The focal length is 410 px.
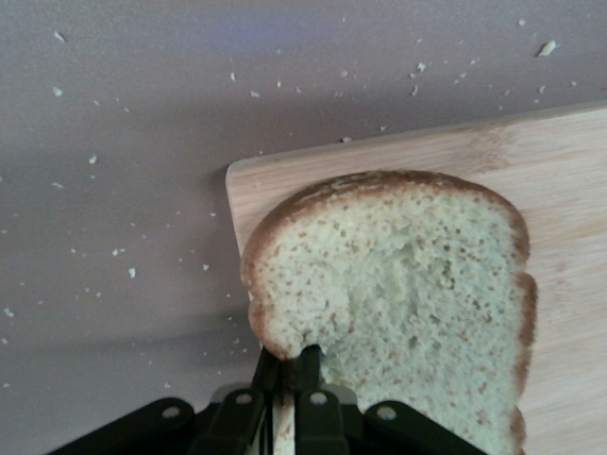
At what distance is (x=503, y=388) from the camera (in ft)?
0.540

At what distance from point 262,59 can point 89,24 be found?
0.055 m

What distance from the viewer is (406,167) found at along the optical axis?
0.488ft

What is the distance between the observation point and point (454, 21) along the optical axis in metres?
0.147

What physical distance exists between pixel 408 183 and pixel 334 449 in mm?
82

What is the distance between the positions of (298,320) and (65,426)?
12.1 cm

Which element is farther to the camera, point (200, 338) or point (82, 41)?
point (200, 338)

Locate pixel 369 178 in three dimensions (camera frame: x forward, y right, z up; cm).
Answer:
(13.8, 2.2, 1.7)

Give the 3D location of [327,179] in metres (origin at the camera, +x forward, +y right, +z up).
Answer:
(0.145, 0.009, 0.017)

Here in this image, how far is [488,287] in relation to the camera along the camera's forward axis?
0.148 meters

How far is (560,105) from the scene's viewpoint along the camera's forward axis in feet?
0.540

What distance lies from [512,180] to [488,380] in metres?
0.080

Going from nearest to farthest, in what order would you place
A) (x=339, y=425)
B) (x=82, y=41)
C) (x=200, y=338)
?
(x=339, y=425) → (x=82, y=41) → (x=200, y=338)

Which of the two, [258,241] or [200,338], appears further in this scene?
[200,338]

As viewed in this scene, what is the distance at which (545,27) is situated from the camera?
152 mm

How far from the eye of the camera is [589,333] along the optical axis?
0.192 metres

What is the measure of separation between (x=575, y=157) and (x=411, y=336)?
9.6 cm

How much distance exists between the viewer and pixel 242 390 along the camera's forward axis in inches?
4.82

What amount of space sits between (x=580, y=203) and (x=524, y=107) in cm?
4.6

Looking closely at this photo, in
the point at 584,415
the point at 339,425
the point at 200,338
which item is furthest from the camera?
the point at 584,415

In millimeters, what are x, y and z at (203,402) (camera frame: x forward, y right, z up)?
(189, -45, -79)

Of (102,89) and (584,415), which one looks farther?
(584,415)

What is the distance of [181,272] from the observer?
16.5cm
